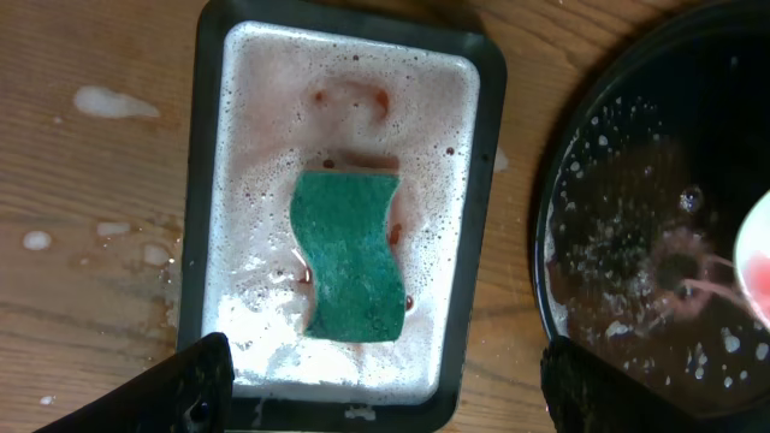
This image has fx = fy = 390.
Query: how far left right up down to get on the black tray at 286,415
I need it in cm.
Result: left: 7.1 and down: 17.2
Query: L/R offset to the green sponge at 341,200 from the tips? I need it in cm.
Result: left: 3.0
Query: Is the black tray at 286,415 still farther away than 20 cm along the line the tool tip is pointing? Answer yes or no.
Result: no
